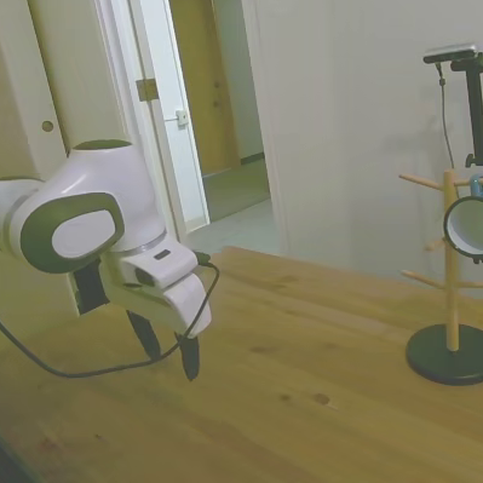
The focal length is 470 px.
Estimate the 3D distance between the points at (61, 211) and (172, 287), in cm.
16.1
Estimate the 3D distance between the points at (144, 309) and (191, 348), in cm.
8.5
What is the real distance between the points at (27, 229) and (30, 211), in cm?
2.1
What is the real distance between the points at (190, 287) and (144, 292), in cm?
8.5
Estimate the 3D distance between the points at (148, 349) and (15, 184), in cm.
30.8
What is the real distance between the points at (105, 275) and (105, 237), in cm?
17.7
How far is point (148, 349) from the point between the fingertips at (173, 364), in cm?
4.7
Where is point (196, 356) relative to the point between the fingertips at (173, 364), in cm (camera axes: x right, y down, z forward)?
4.2, -2.5, -3.7
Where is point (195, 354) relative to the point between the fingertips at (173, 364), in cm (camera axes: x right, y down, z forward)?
4.2, -3.0, -4.0
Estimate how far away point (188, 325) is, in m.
0.594
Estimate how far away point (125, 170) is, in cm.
56.7
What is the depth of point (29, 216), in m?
0.501
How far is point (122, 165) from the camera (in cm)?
56.4
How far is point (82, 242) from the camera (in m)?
0.522
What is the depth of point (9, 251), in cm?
54.3
